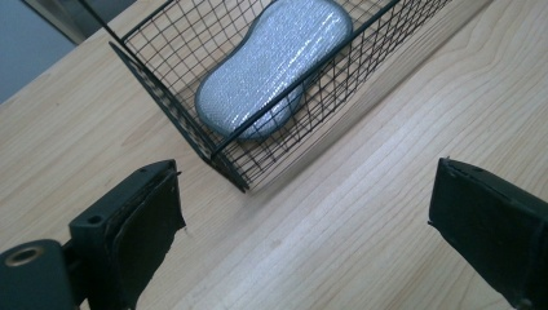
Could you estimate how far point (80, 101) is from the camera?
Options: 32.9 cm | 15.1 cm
32.9 cm

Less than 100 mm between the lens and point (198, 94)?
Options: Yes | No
No

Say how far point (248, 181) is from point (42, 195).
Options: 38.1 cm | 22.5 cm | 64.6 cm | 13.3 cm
22.5 cm

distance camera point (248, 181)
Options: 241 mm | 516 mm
241 mm

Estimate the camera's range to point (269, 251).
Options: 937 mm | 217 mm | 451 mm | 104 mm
217 mm

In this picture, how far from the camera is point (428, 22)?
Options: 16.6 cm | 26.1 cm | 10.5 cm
26.1 cm

